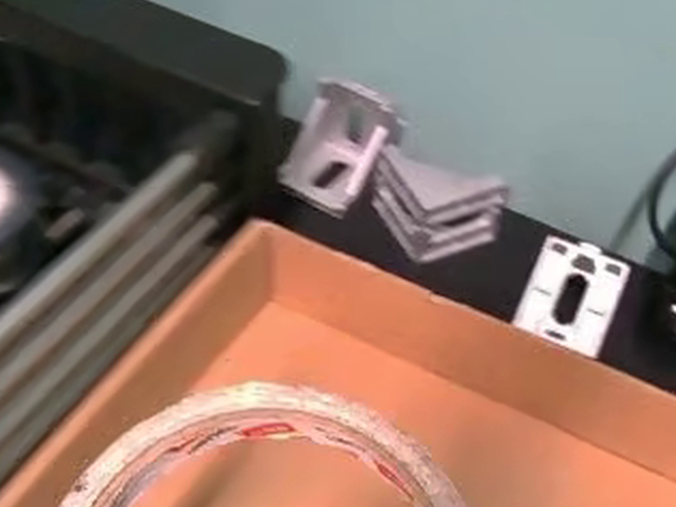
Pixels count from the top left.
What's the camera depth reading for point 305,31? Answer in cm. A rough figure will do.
40

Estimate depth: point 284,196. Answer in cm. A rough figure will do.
38

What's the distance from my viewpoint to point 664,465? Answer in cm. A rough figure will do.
28

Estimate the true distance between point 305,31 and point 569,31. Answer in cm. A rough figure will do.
13

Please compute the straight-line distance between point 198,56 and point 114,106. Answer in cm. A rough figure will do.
5

